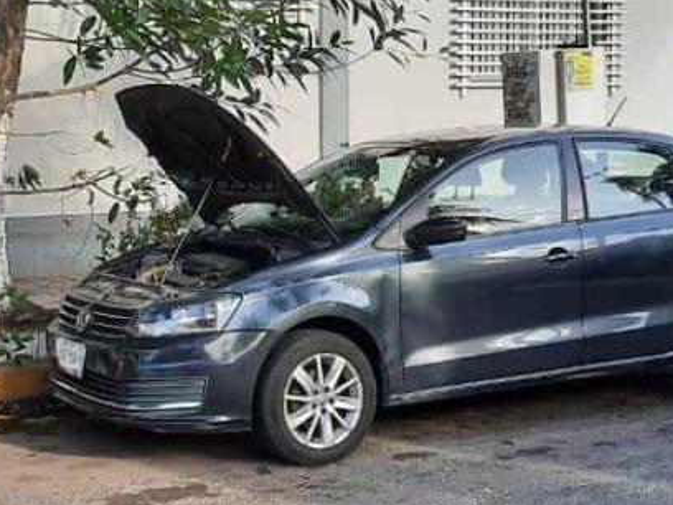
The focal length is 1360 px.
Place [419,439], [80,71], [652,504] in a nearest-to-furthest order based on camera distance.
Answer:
1. [652,504]
2. [419,439]
3. [80,71]

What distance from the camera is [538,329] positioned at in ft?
22.9

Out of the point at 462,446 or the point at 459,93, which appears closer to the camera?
the point at 462,446

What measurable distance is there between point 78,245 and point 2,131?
341 cm

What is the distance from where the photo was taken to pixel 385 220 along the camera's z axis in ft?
21.8

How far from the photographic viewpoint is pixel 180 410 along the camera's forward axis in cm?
615

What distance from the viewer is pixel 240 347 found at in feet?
20.2

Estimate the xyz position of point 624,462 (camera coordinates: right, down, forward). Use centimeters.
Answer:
(135, 99, 653)

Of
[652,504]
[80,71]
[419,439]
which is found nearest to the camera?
[652,504]

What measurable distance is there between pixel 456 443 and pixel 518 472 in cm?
61

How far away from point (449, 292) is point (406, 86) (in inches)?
260

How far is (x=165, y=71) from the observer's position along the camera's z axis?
8176 millimetres

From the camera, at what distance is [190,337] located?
614 centimetres

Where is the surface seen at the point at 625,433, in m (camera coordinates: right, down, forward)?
(1.48, 0.92, 7.11)

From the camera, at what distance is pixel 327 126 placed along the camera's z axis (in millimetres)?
12575

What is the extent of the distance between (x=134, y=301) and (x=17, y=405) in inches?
71.1

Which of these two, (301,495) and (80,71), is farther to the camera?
(80,71)

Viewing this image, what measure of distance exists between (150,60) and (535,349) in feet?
10.0

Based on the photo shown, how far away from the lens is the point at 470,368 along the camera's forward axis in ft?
22.3

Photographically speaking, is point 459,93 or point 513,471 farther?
point 459,93

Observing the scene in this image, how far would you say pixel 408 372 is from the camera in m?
6.63

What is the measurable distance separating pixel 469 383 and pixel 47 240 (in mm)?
5542

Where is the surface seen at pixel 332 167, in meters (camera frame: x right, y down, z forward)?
(-0.02, -0.48, 7.66)
